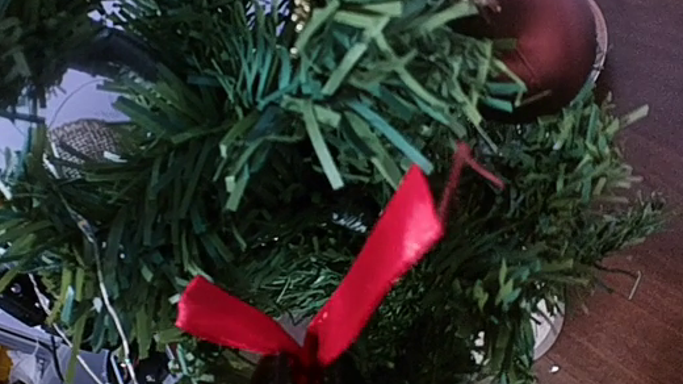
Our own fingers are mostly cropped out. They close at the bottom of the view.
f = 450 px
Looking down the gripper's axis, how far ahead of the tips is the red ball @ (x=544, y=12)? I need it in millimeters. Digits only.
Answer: 34
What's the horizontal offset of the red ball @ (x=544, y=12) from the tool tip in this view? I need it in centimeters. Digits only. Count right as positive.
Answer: +5.7
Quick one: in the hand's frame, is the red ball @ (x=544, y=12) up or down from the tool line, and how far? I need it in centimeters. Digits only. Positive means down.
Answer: -7.7
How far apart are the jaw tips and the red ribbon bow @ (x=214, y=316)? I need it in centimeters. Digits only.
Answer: 2.8
